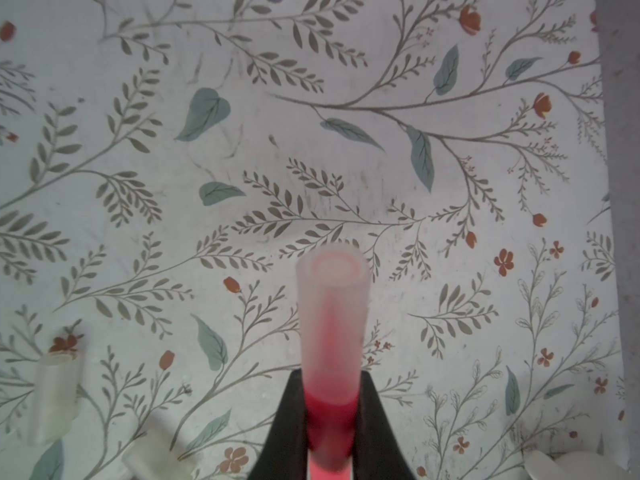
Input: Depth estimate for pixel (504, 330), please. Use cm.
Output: 18.6 centimeters
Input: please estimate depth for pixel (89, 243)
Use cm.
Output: 14.1 centimeters
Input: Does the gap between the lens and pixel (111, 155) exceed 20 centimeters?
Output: no
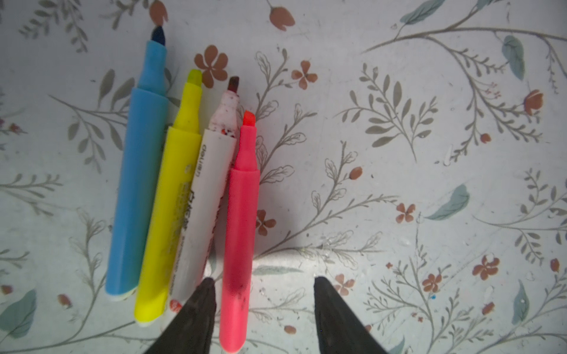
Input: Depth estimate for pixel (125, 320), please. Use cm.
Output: 11.7 centimeters
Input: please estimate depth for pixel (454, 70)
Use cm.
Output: 10.3 centimeters
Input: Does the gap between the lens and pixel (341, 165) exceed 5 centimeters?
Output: yes
